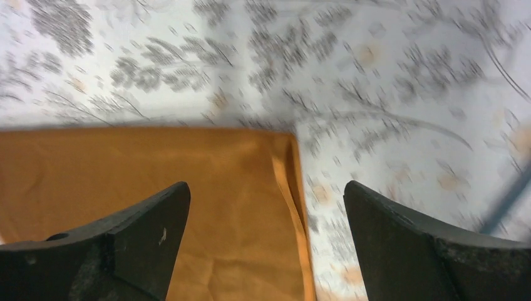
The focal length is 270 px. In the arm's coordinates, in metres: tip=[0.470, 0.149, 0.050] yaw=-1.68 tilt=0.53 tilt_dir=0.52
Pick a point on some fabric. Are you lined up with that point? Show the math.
Fabric: pixel (78, 174)
Where the gripper would land: (284, 159)
Offset right in the image ≈ -0.221 m
Offset up in the image ≈ -0.056 m
Image right, in the arm's axes = (cos(yaw), sin(yaw)) = (cos(-1.68), sin(-1.68)) = (-0.109, -0.994)
Image up, in the arm's axes = (-sin(yaw), cos(yaw)) = (0.994, -0.109)
Move = offset right × image right + offset up × image up = -0.221 × (-0.109, -0.994) + (-0.056) × (0.994, -0.109) = (-0.032, 0.226) m
New position = tip + move = (0.470, 0.149) + (-0.032, 0.226) = (0.438, 0.375) m
Distance to move = √((-0.032)² + 0.226²) = 0.228 m
Lined up (within 0.02 m)? 0.228 ≥ 0.02, so no
